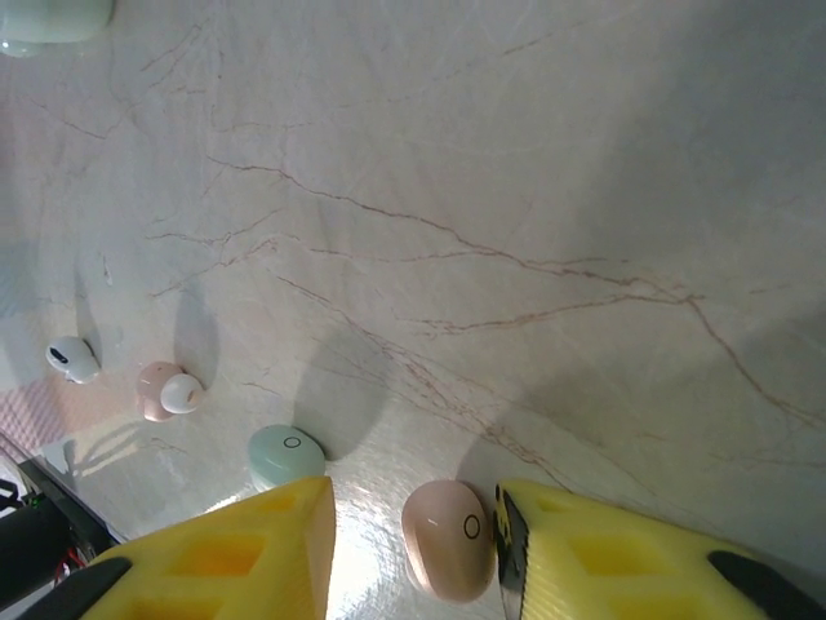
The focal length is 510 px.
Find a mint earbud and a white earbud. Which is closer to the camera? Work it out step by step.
Mint earbud: pixel (287, 455), depth ≈ 11.9 cm
White earbud: pixel (71, 358), depth ≈ 22.0 cm
Depths: 11.9 < 22.0
Answer: mint earbud
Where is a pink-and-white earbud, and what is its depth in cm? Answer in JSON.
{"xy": [165, 388], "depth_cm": 15.6}
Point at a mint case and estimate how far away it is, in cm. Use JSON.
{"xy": [52, 20], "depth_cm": 11.9}
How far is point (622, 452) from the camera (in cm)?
7.3
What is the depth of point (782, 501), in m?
0.061
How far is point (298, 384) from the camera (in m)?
0.124
